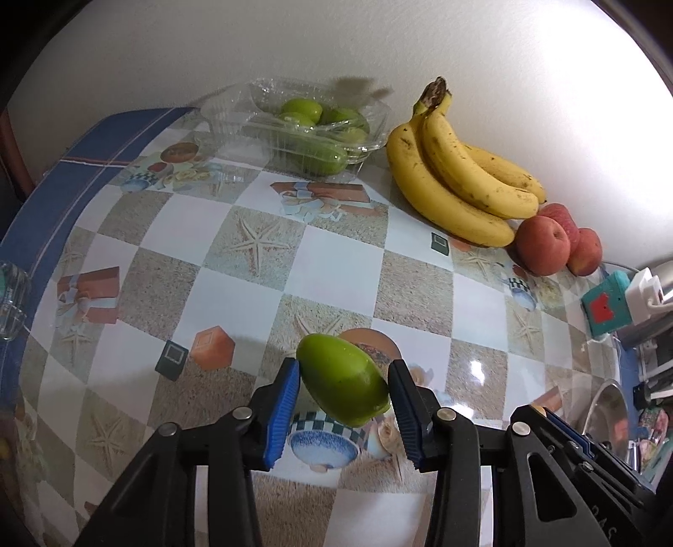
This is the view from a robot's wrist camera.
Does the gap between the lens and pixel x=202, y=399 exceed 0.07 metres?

Yes.

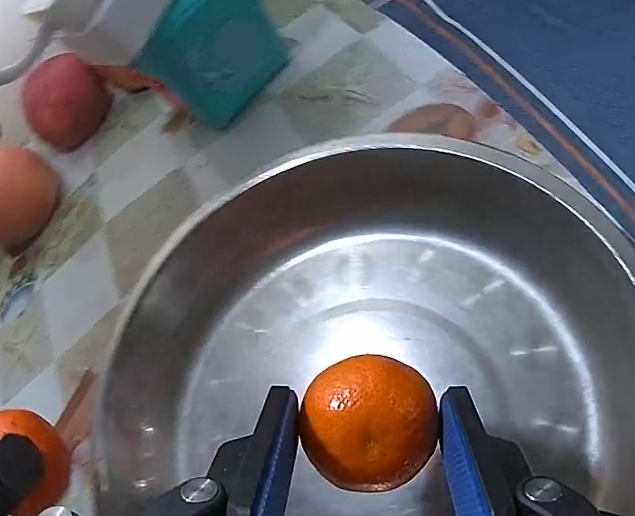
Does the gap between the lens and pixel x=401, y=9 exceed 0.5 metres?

No.

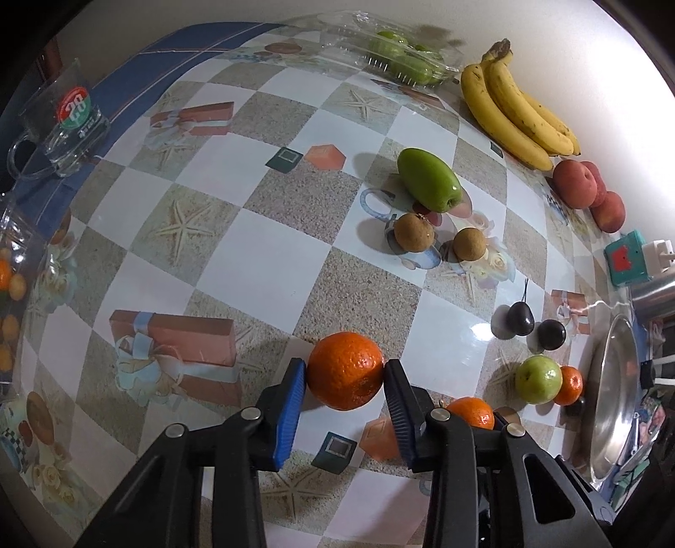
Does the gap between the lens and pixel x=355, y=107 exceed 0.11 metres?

Yes.

